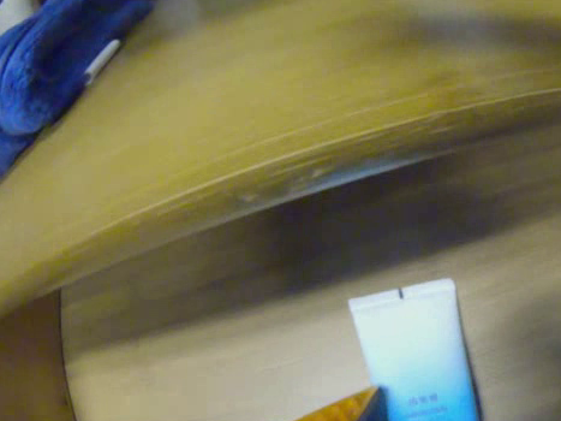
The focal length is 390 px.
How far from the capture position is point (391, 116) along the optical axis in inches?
3.34

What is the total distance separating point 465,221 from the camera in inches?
6.90

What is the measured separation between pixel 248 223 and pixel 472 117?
16.6cm

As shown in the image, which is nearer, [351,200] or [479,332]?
[479,332]

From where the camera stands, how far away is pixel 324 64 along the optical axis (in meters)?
0.107

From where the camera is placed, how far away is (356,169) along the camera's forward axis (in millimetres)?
89

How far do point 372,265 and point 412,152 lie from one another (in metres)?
0.110

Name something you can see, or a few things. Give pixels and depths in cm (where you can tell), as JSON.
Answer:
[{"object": "folded blue towel", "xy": [13, 100]}, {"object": "wooden bench", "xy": [380, 76], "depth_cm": 9.5}, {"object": "open drawer", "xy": [212, 401], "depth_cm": 18.6}]

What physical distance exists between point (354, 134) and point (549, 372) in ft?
0.459

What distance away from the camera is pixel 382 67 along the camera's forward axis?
9.7 cm

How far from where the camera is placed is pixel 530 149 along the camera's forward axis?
0.181 m

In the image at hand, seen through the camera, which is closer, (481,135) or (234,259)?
(481,135)

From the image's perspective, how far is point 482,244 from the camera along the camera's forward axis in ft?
0.545

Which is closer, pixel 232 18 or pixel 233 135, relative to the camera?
pixel 233 135

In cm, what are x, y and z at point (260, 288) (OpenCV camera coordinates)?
(-1.2, 4.4, 20.5)

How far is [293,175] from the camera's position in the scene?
90 mm

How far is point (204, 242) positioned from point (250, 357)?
0.269 feet

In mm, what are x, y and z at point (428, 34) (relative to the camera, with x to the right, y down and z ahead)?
(36, -60, 101)
